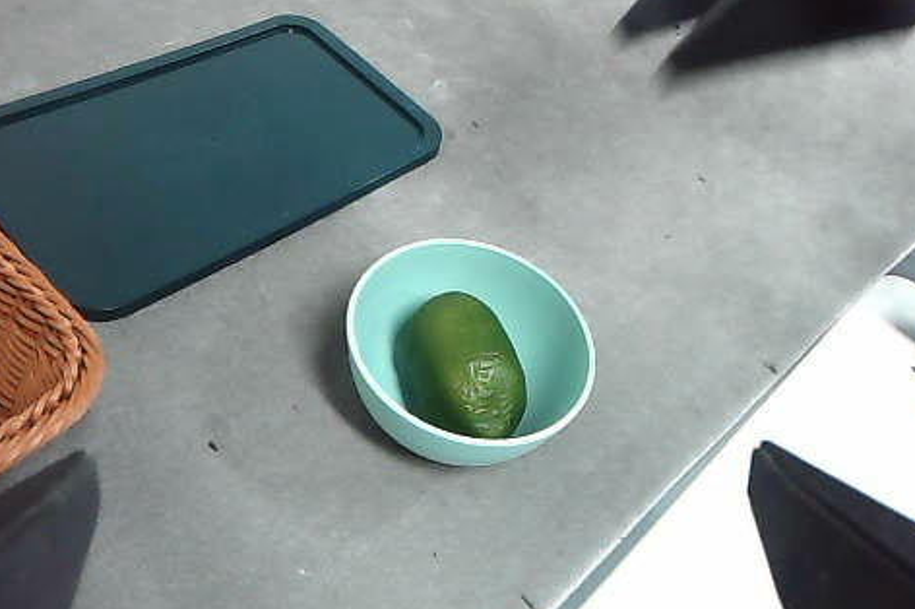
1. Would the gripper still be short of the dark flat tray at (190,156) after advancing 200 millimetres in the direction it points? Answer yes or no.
Yes
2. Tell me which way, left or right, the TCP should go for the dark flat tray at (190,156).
The dark flat tray at (190,156)? left.
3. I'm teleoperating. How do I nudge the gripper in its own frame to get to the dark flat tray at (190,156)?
It's 143 millimetres left, 56 millimetres down and 410 millimetres forward in the gripper's frame.
